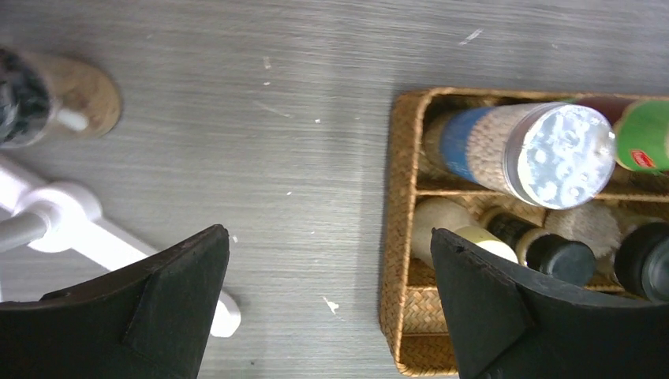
(1) camera to the white-lidded jar at pixel (532, 149) distance pls
Report lengths in centimeters.
Solution: 18.0 centimetres
(2) From the jaws, how far left or right is the tray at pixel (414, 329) (centimeters)?
Solution: 8.9 centimetres right
(3) How far must you still advance to be level with the tray (centimeters)?
Solution: 4.0 centimetres
